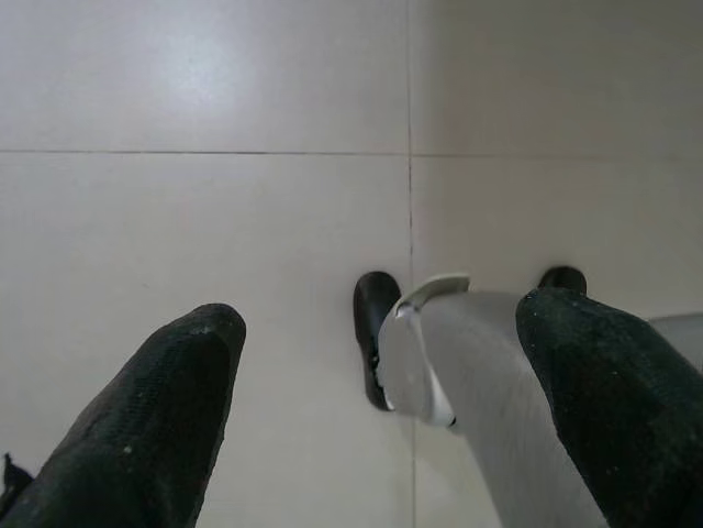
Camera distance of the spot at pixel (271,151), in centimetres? Roughly 63.1 cm.
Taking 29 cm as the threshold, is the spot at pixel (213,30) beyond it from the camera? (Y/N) Y
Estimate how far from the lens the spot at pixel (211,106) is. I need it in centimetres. Estimated at 62.4 cm.
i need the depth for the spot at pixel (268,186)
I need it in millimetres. The camera is 631 mm from the spot at pixel (268,186).
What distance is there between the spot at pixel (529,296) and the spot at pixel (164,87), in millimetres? Roughly 653 mm in a straight line.
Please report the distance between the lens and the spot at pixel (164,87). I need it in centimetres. Around 62.2 cm.
